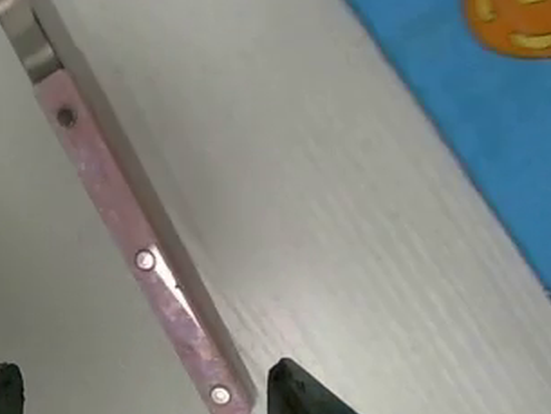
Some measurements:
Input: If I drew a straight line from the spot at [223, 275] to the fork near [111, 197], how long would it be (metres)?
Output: roughly 0.040 m
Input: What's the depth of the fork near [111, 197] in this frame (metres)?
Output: The fork near [111, 197] sits about 0.204 m away.
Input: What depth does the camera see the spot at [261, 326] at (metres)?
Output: About 0.209 m from the camera.
